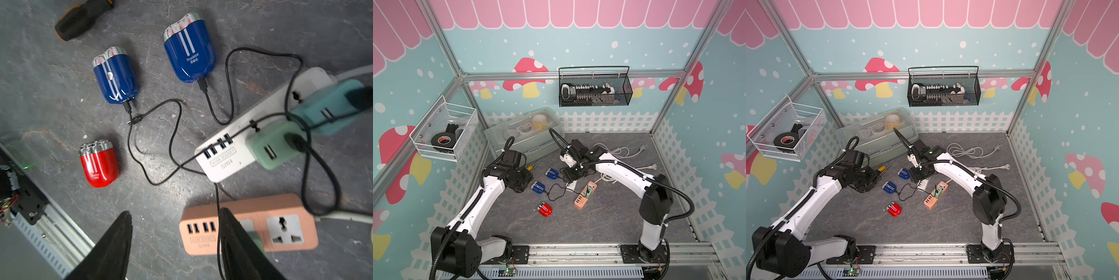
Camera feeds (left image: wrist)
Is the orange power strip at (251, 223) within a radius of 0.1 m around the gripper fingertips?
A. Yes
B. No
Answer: B
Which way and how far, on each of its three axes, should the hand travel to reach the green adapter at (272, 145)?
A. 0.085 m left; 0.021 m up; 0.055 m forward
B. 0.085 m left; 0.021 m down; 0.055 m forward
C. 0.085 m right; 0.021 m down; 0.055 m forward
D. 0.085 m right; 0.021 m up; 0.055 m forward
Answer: D
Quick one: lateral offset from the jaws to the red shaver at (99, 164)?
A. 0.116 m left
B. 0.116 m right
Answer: A
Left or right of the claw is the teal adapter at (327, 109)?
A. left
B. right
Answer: B
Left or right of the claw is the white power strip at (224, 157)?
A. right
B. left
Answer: A
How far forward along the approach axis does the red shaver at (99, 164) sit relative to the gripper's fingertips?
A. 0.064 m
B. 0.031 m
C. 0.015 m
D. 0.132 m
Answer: D
